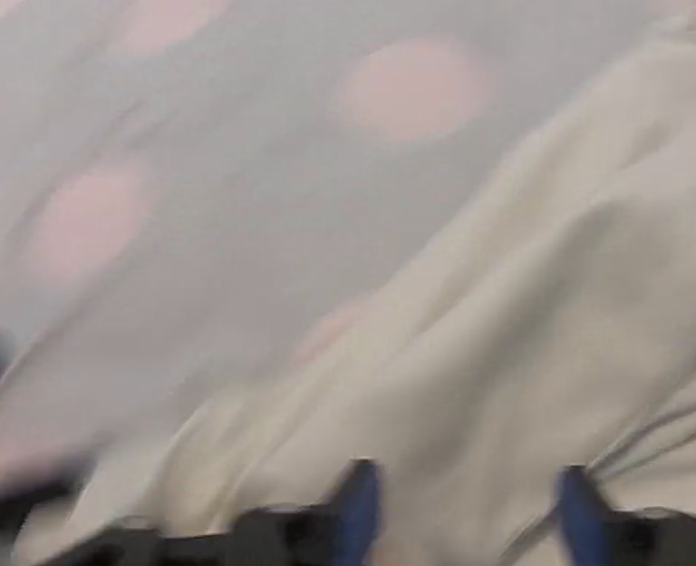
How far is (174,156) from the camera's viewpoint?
12.65 inches

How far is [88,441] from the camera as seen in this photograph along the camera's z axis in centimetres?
26.7

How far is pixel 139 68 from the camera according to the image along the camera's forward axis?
35.4cm

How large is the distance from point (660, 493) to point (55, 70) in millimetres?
384

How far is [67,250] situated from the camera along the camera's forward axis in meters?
0.31

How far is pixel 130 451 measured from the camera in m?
0.26

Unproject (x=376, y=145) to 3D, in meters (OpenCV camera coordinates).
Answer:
(0.012, -0.061, 0.304)

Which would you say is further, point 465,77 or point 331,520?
point 465,77

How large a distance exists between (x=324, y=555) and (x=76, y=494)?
20.9 cm

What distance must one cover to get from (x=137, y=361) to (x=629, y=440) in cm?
19.9

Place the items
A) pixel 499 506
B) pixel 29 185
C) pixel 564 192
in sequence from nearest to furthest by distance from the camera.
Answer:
pixel 499 506 < pixel 564 192 < pixel 29 185

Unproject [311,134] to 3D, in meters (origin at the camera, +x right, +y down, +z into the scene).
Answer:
(-0.018, -0.068, 0.312)

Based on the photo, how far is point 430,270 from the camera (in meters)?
0.27

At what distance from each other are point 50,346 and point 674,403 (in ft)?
0.87

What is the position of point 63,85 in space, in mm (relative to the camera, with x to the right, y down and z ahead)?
(-167, -113, 361)

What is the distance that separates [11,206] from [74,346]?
98mm

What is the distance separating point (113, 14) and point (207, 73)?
9.9 centimetres

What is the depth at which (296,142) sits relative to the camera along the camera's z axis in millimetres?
311

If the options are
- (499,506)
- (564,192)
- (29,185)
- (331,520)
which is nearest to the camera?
(331,520)

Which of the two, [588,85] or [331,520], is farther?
[588,85]

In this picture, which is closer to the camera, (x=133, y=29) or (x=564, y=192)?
(x=564, y=192)

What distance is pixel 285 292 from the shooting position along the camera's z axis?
0.918 ft

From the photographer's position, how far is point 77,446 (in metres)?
0.27
